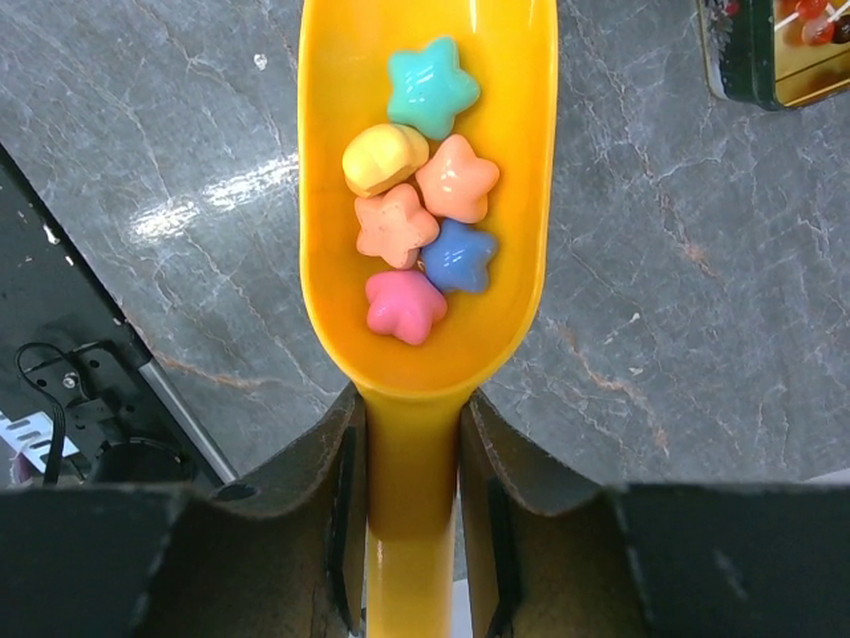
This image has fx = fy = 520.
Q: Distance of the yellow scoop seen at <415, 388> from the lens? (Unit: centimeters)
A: I'd say 11.8 centimeters.
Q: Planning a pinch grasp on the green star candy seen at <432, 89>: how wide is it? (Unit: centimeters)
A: My estimate is 2.1 centimeters.
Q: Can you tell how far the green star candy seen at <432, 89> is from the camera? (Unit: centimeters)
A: 12.0 centimeters, roughly.
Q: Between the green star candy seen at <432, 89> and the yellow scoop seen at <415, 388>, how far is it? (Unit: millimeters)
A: About 69 millimeters apart.
